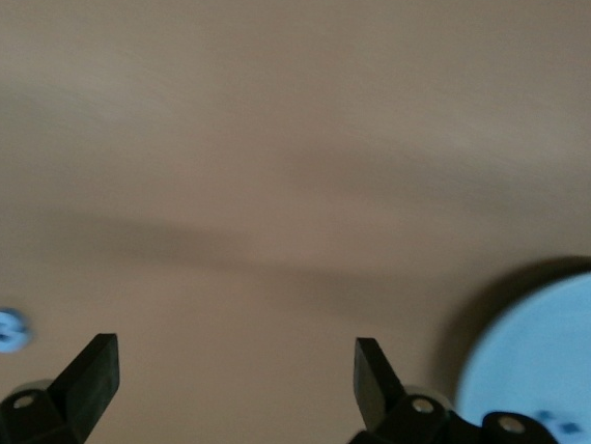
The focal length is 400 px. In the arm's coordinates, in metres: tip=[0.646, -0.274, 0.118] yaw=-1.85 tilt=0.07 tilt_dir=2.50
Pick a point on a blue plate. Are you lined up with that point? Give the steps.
Blue plate: pixel (540, 351)
Going straight down, the gripper lands at: (251, 267)
Gap right in the picture: about 0.203 m
Gap up in the picture: about -0.063 m
Picture right, in the arm's axes = (cos(yaw), sin(yaw)) = (cos(-1.85), sin(-1.85)) = (-0.276, -0.961)
Picture up, in the arm's axes = (-sin(yaw), cos(yaw)) = (0.961, -0.276)
Move = gap right * picture right + gap up * picture up = 0.203 * (-0.276, -0.961) + (-0.063) * (0.961, -0.276) = (-0.117, -0.178) m
Target = tip + move = (0.646, -0.274) + (-0.117, -0.178) = (0.529, -0.452) m
Distance to move = sqrt((-0.117)^2 + (-0.178)^2) = 0.213 m
Lined up (within 0.02 m)? 0.213 >= 0.02, so no
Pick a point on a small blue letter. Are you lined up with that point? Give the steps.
Small blue letter: pixel (1, 329)
Going straight down, the gripper lands at: (251, 267)
Gap right in the picture: about -0.186 m
Gap up in the picture: about -0.045 m
Picture right, in the arm's axes = (cos(yaw), sin(yaw)) = (cos(-1.85), sin(-1.85)) = (-0.276, -0.961)
Picture up, in the arm's axes = (-sin(yaw), cos(yaw)) = (0.961, -0.276)
Move = gap right * picture right + gap up * picture up = -0.186 * (-0.276, -0.961) + (-0.045) * (0.961, -0.276) = (0.008, 0.191) m
Target = tip + move = (0.646, -0.274) + (0.008, 0.191) = (0.654, -0.083) m
Distance to move = sqrt(0.008^2 + 0.191^2) = 0.191 m
Lined up (within 0.02 m)? 0.191 >= 0.02, so no
